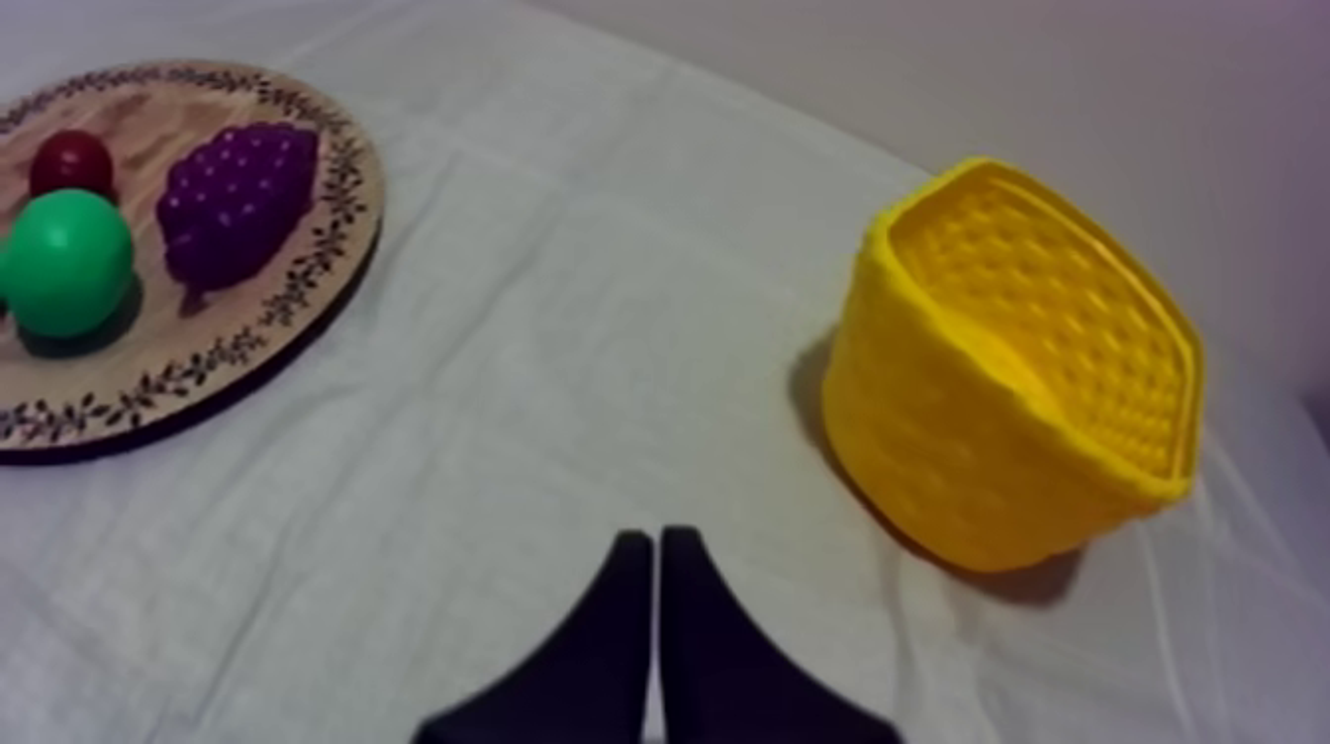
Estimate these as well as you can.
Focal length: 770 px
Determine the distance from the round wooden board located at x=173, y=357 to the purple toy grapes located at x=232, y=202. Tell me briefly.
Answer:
That's roughly 0.069 metres.
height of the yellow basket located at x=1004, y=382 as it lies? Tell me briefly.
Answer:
It stands 0.101 metres high.
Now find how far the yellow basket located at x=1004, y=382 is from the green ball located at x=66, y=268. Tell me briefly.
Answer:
Estimated: 0.358 metres.
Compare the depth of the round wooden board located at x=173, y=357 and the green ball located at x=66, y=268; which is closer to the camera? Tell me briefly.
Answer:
Should be the green ball.
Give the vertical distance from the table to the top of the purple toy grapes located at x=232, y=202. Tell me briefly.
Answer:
It reaches 0.049 metres.
